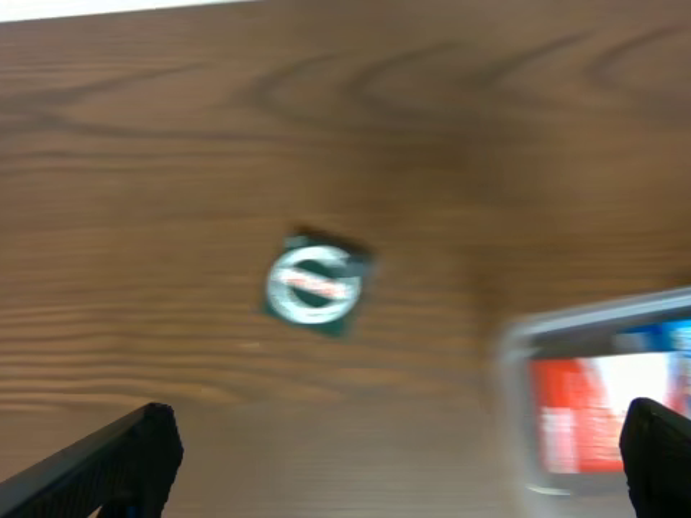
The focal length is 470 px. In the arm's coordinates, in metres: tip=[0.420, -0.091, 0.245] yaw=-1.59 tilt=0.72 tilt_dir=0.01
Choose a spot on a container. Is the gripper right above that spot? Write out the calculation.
Container: pixel (569, 333)
Going straight down, the gripper lands at: (395, 396)
Offset right in the picture ≈ 0.128 m
Offset up in the picture ≈ 0.046 m
Picture right, in the arm's axes = (cos(yaw), sin(yaw)) = (cos(-1.59), sin(-1.59)) = (-0.019, -1.000)
Picture up, in the arm's axes = (-sin(yaw), cos(yaw)) = (1.000, -0.019)
Move = offset right × picture right + offset up × picture up = 0.128 × (-0.019, -1.000) + 0.046 × (1.000, -0.019) = (0.044, -0.129) m
Target = tip + move = (0.420, -0.091) + (0.044, -0.129) = (0.464, -0.220) m
Length of the move = √(0.044² + (-0.129)²) = 0.136 m
Lined up (within 0.02 m)? 0.136 ≥ 0.02, so no
